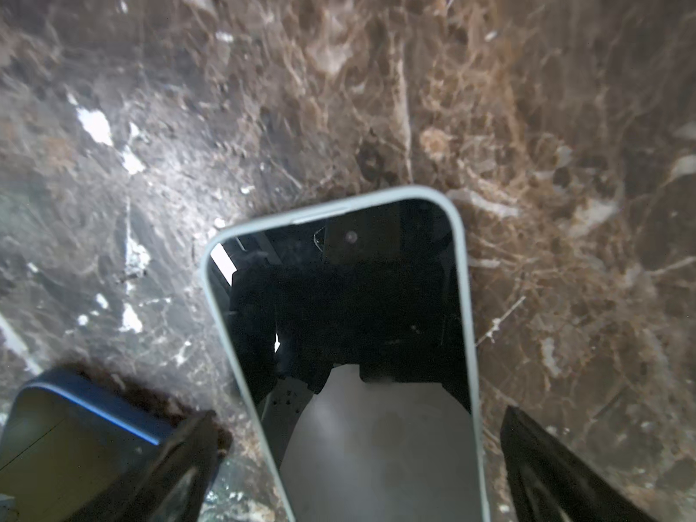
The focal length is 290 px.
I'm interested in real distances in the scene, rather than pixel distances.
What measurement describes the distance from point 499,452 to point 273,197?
0.12 m

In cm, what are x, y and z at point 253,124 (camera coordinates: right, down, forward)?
(-2.7, -3.6, 8.3)

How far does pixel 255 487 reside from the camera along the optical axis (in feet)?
0.39

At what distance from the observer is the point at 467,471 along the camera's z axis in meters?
0.12

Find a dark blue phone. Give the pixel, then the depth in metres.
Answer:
(75, 429), 0.102 metres

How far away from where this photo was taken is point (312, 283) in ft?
0.30

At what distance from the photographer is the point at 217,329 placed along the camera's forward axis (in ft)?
0.33

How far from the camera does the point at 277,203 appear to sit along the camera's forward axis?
89 mm

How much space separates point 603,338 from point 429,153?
3.34 inches

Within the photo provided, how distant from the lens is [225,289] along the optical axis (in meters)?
0.09

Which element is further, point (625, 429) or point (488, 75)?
point (625, 429)

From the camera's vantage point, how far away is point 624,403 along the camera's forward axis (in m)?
0.10

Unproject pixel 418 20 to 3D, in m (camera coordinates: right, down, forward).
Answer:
(0.018, -0.058, 0.075)

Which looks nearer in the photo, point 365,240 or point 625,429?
point 365,240

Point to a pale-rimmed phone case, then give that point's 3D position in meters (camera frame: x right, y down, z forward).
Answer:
(347, 338), at (0.000, 0.024, 0.097)

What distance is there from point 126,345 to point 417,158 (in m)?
0.11

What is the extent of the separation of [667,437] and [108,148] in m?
0.21

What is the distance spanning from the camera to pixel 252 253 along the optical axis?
0.09 metres

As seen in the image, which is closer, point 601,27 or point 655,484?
point 601,27
